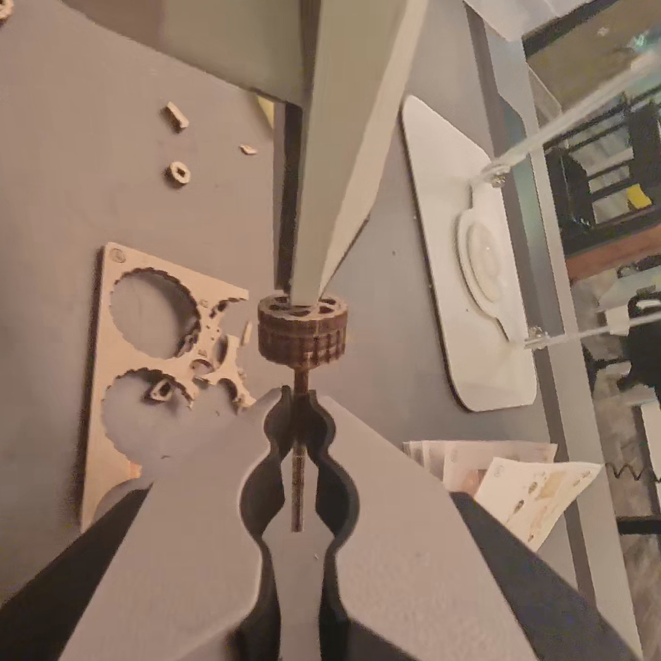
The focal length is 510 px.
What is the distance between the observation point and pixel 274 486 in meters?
0.099

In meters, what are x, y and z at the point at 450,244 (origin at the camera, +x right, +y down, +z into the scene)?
(0.085, -0.055, 0.396)

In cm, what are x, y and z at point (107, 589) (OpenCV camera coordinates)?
(-3.3, 3.8, 6.6)

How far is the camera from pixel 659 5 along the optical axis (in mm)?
3500

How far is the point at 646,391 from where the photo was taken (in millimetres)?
4071

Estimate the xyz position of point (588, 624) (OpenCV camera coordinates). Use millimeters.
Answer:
(36, 41, 65)

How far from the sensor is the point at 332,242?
10.6 cm

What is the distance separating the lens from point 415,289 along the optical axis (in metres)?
0.345

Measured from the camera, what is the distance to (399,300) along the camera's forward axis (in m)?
0.323

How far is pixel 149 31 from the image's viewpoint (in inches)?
3.50

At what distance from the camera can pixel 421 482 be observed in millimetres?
94

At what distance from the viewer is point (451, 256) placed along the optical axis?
39.0 centimetres
